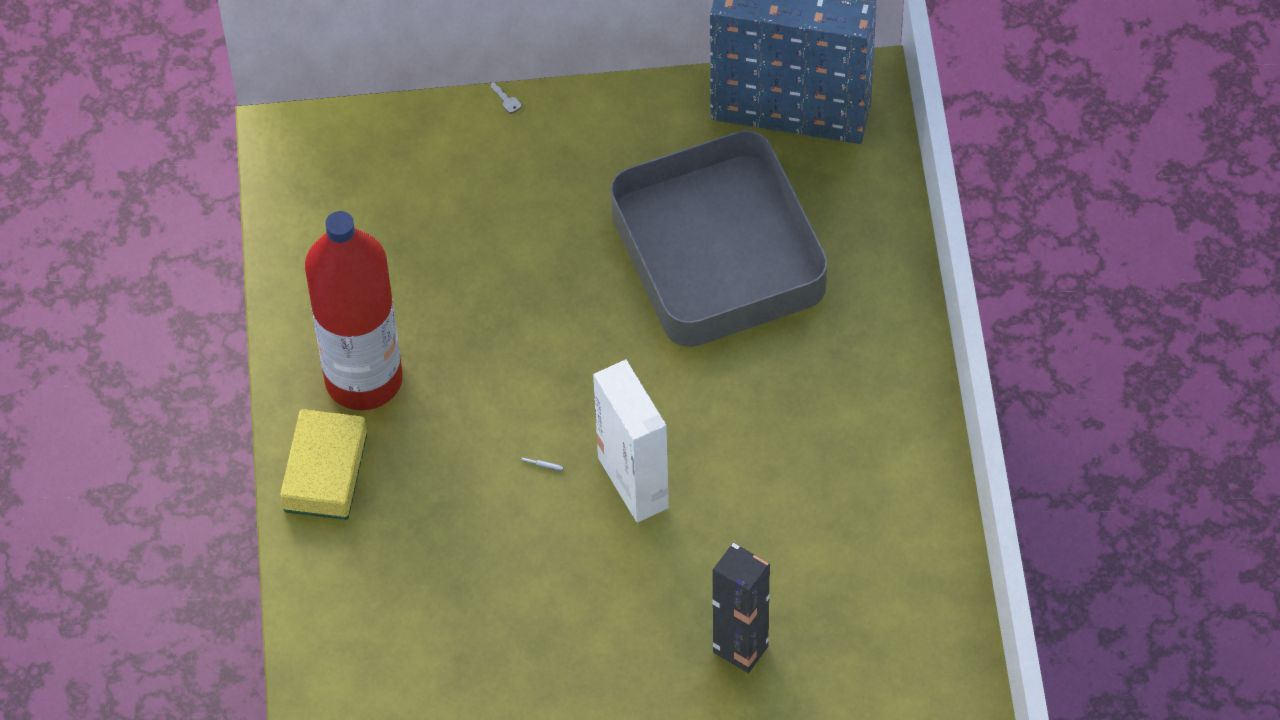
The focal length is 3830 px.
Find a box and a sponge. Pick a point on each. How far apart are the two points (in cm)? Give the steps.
Box: pixel (741, 607), depth ≈ 397.4 cm
Sponge: pixel (324, 464), depth ≈ 419.4 cm
Difference across the image ≈ 47.3 cm
Depth difference = 419.4 − 397.4 = 22.0 cm
Total distance = √(difference across the image² + depth difference²) = √(47.3² + 22.0²) = 52.2 cm
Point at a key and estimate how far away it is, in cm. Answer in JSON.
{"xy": [507, 101], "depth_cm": 448.7}
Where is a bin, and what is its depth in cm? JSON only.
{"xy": [718, 238], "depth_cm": 438.1}
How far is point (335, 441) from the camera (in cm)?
420.9
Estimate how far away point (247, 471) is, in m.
5.13
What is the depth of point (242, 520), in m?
5.09
